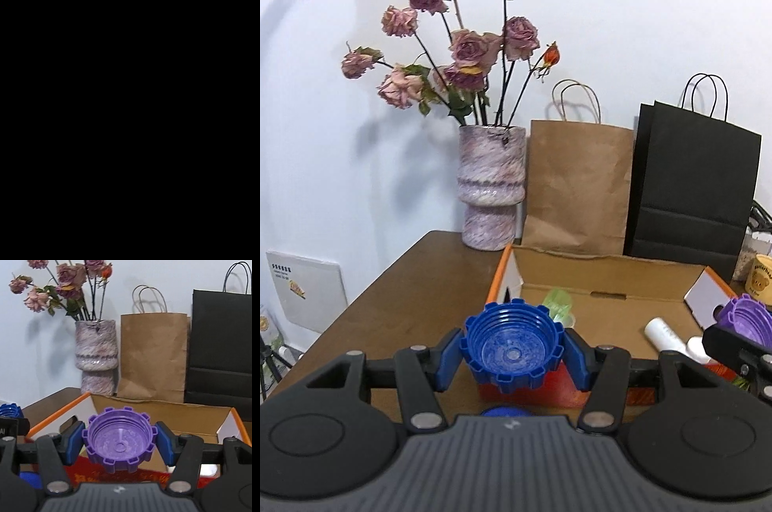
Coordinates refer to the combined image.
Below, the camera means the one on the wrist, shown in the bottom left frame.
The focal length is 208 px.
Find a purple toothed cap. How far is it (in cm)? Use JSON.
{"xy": [119, 439], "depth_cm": 14.0}
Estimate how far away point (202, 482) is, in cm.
20.0
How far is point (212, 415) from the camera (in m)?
0.401
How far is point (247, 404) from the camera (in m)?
0.461
